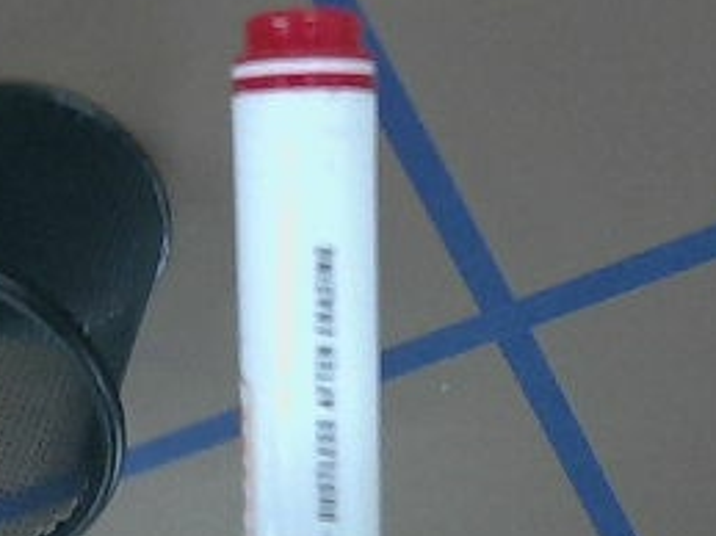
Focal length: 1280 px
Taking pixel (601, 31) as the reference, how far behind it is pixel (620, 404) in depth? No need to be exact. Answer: Approximately 7 cm.
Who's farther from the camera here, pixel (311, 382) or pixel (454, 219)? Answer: Pixel (454, 219).
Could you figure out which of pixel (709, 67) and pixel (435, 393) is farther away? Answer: Pixel (435, 393).
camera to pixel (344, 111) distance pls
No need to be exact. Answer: Approximately 11 cm.
